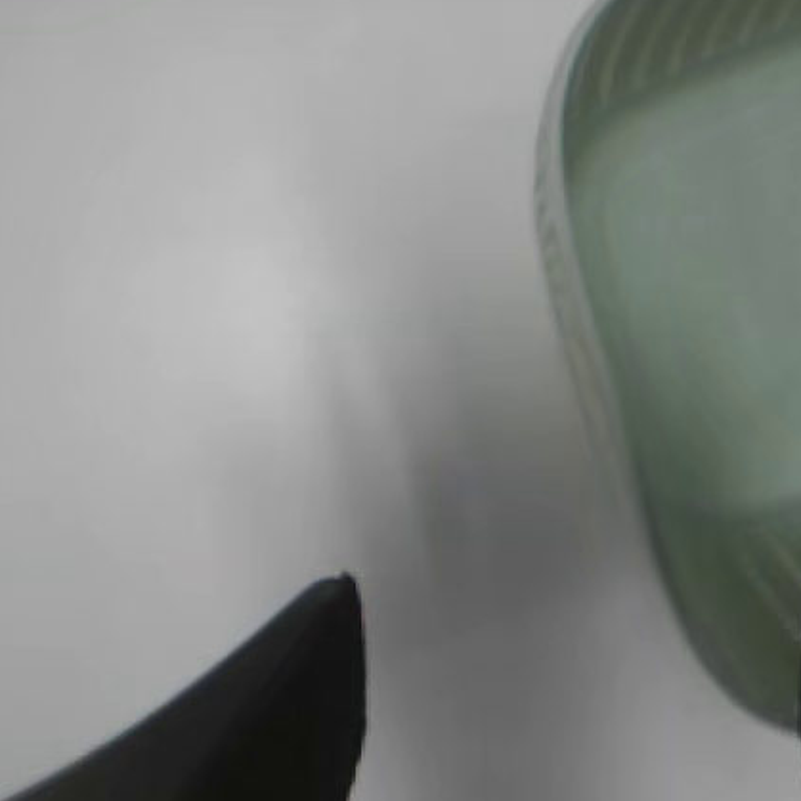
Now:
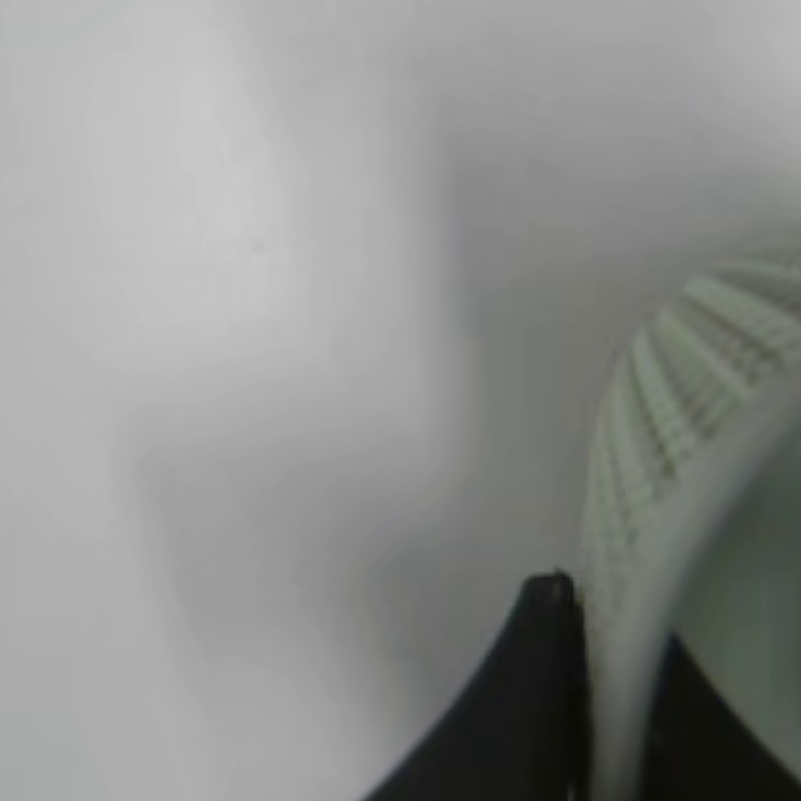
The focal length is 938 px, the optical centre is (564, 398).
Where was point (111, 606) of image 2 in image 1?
[194, 437]
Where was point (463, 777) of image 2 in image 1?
on the gripper
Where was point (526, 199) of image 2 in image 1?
[469, 131]
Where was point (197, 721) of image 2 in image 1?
[256, 532]
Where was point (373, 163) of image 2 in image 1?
[368, 111]
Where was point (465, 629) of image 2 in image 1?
[449, 452]
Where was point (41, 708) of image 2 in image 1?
[141, 522]
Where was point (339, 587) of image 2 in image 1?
[356, 419]
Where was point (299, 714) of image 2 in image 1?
[330, 524]
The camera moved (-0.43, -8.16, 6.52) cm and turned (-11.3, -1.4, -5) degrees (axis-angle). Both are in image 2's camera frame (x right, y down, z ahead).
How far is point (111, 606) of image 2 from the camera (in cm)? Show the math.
In image 1: (194, 437)
Lens distortion: small
Without the rotation = (194, 437) rotated by (11.3, 1.4, 5) degrees = (221, 220)
Parallax in y = 220 - 606 = -386 px
Pixels from centre = 220 - 398 = -178 px
Depth = (focal length * move down - pixels from centre * move ahead) / parallax = (938 * (-8.16) - (-178) * 6.52) / (-386) = (-7654.08 - (-1160.56)) / (-386) = -6493.52 / (-386) = 16.8 cm
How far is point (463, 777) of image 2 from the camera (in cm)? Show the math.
In image 1: it moves with the camera, so can't triangulate
Depth ~ 7.5 cm
